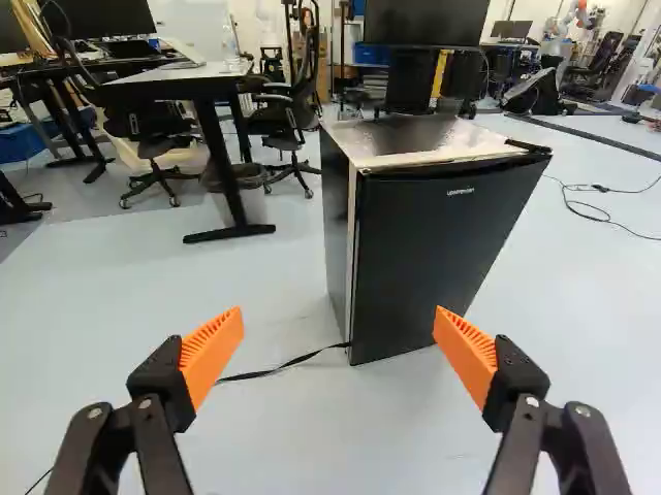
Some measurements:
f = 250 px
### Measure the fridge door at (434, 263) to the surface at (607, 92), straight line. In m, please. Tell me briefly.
It comes to 8.48 m.

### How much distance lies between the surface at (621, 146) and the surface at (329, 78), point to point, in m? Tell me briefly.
My estimate is 4.61 m.

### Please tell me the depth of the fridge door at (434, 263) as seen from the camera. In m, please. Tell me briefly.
About 0.69 m.

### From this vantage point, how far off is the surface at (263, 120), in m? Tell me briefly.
1.73 m.

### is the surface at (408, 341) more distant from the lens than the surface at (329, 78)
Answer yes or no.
No.

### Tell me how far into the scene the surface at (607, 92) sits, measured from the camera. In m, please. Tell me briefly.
It's 5.41 m away.

